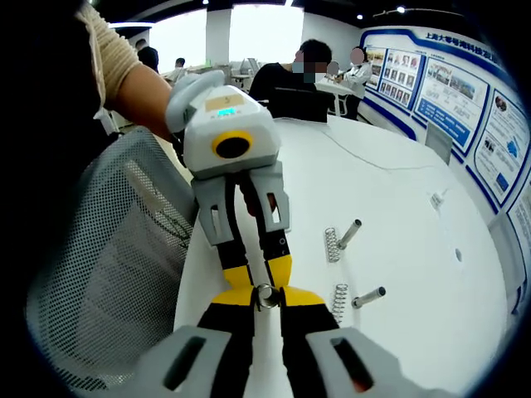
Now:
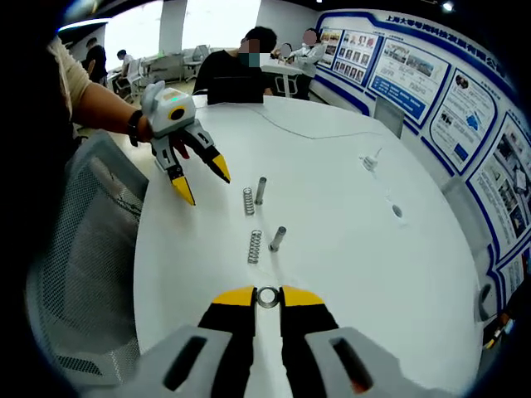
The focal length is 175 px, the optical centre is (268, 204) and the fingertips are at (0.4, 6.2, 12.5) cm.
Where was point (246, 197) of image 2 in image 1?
[327, 237]
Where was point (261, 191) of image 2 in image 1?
[352, 234]
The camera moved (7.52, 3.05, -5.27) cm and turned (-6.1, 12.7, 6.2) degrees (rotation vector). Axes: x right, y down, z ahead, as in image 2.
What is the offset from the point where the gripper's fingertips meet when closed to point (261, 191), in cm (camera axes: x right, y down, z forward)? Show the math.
Match in image 1: (352, 234)
Lens distortion: too large to triangulate
Depth by eye ≈ 29.1 cm
Right of the camera = (x - centre x) × depth / focal length = (261 - 268) × 29.1 / 175 = -1.2 cm
Down from the camera = (y - centre y) × depth / focal length = (191 - 204) × 29.1 / 175 = -2.2 cm
From the fingertips = (right, down, depth) - fingertips = (-1.2, -2.2, 29.1) - (0.4, 6.2, 12.5) = (-1.6, -8.4, 16.6) cm
Is that point where the fingertips would close? no
